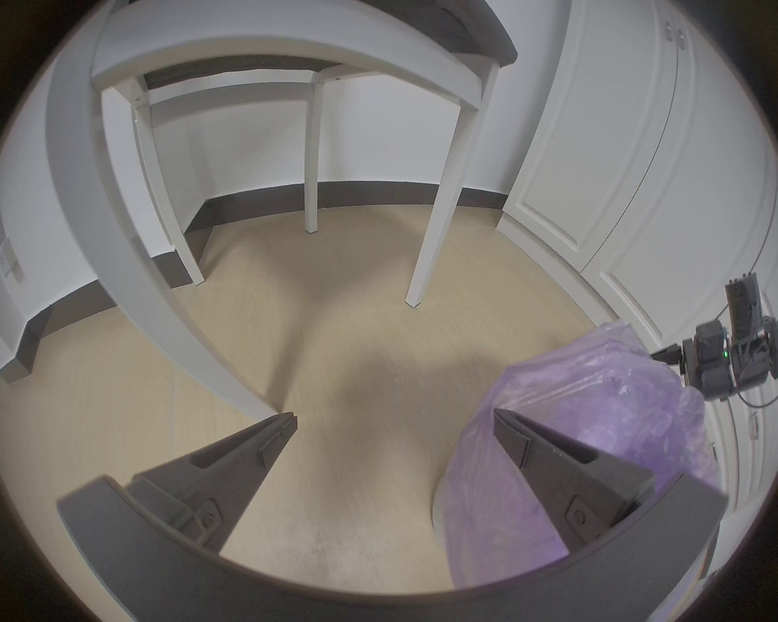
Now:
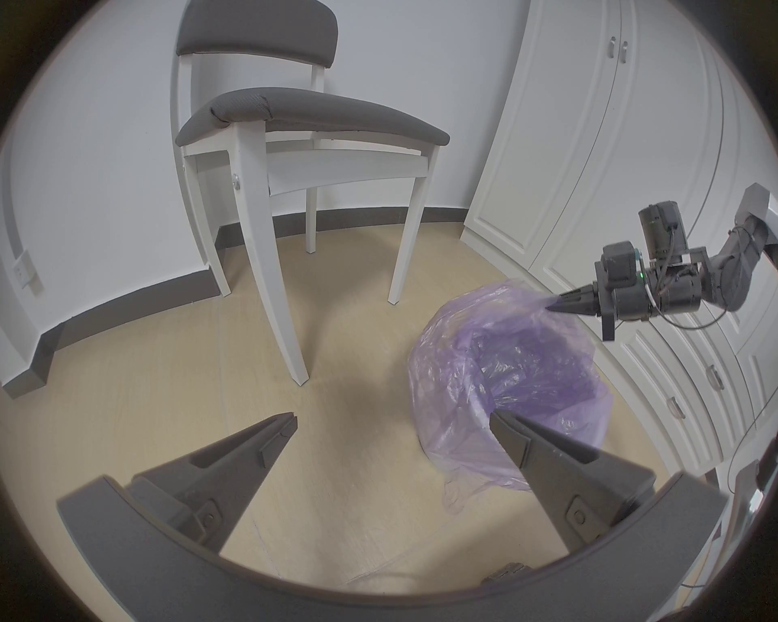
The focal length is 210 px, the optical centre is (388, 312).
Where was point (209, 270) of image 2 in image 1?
[175, 252]
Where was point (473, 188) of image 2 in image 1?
[513, 171]
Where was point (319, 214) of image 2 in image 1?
[321, 186]
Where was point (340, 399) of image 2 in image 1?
[322, 452]
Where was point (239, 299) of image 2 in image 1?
[212, 289]
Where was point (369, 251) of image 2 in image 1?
[385, 233]
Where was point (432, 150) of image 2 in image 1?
[488, 70]
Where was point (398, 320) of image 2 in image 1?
[418, 330]
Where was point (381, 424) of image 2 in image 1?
[378, 493]
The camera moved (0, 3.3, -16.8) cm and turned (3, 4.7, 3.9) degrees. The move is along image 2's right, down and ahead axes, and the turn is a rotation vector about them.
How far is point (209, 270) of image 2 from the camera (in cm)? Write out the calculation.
In image 1: (175, 252)
Lens distortion: too large to triangulate
Estimated depth ≈ 44.6 cm
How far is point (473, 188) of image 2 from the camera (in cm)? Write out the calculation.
In image 1: (513, 171)
Lens distortion: too large to triangulate
Estimated depth ≈ 110.3 cm
